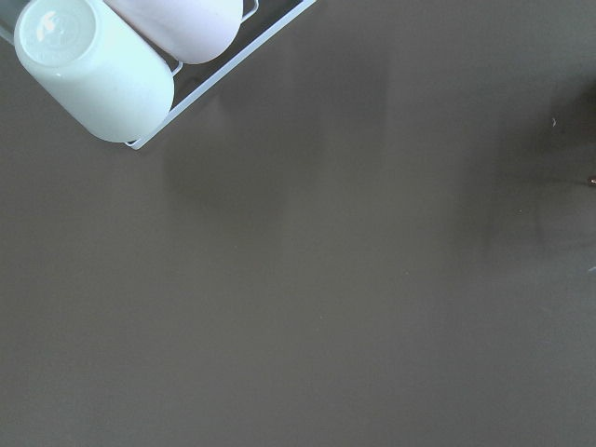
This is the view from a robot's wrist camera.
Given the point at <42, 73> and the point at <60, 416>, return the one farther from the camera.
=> point at <60, 416>
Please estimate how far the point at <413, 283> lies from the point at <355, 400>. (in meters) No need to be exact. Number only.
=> 0.12
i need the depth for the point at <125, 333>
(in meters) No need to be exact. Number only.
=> 0.39
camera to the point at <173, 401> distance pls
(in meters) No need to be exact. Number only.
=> 0.38
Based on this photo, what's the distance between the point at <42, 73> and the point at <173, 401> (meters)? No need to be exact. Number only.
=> 0.28
